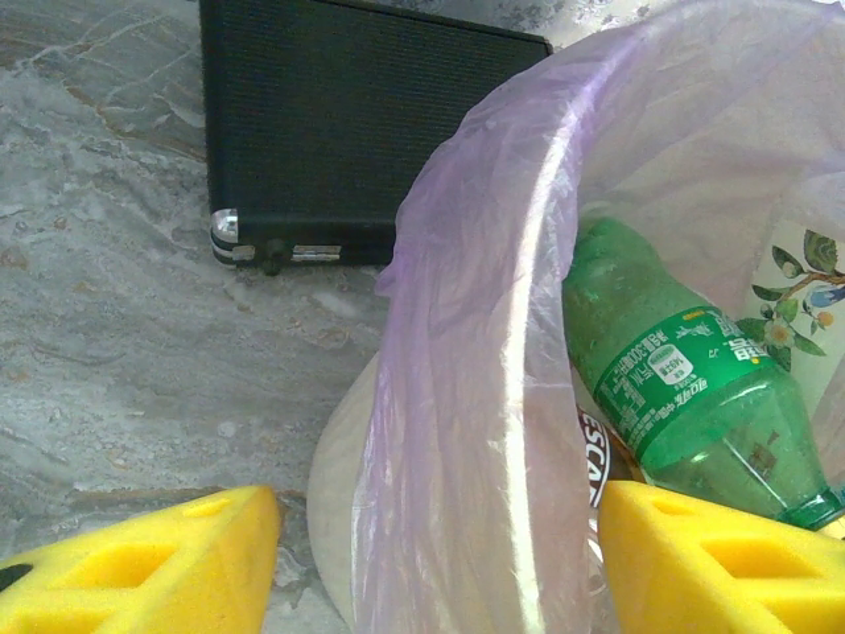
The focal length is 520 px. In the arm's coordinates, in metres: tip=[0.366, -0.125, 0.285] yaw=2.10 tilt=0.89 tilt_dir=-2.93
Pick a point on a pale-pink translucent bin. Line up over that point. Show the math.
Pale-pink translucent bin: pixel (462, 344)
Going straight down, the gripper lands at: (436, 512)
Offset right in the picture: about -0.005 m, ignoring height (the point only appears right of the landing spot because of the viewpoint)
Offset up in the picture: about 0.024 m
Picture right, in the arm's axes = (cos(yaw), sin(yaw)) = (cos(2.10), sin(2.10)) = (-0.505, 0.863)
Picture up, in the arm's axes = (-sin(yaw), cos(yaw)) = (-0.863, -0.505)
Move = offset right * picture right + offset up * picture up = -0.005 * (-0.505, 0.863) + 0.024 * (-0.863, -0.505) = (-0.018, -0.016) m
Target = tip + move = (0.366, -0.125) + (-0.018, -0.016) = (0.348, -0.141) m
Distance to move = sqrt((-0.018)^2 + (-0.016)^2) = 0.024 m
Lined up already (within 0.02 m)? 0.024 >= 0.02, so no
